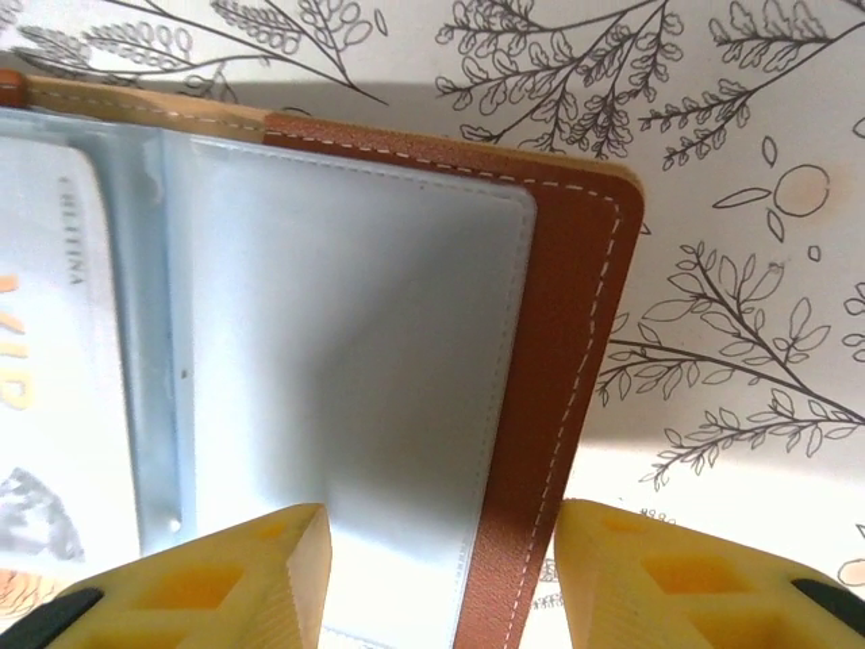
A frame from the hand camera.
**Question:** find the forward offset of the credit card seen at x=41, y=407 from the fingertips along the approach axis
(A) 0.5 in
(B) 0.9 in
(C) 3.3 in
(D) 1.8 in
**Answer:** A

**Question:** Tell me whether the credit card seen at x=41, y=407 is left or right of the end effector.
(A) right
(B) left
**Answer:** B

